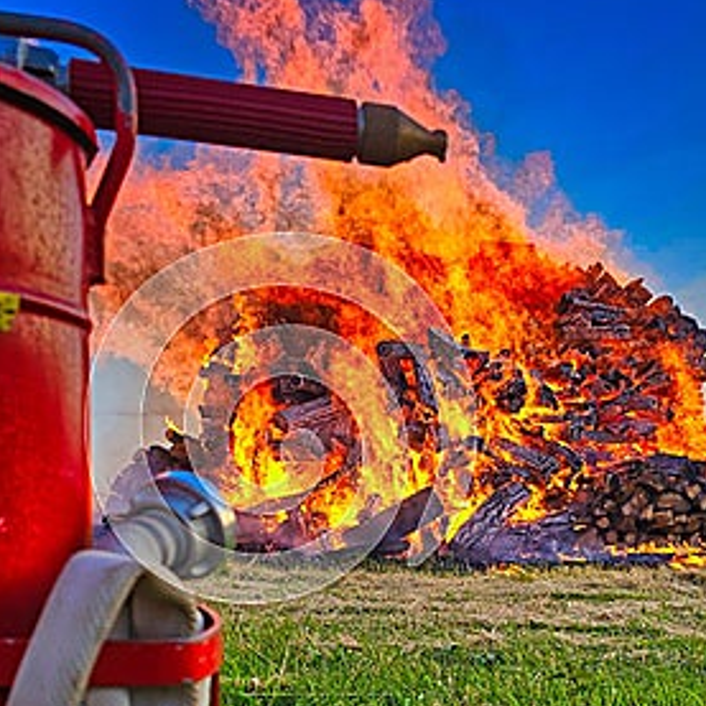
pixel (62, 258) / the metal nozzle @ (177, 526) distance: 16.0 cm.
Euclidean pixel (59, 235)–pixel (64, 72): 11.7 cm.
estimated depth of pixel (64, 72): 97.0 cm.
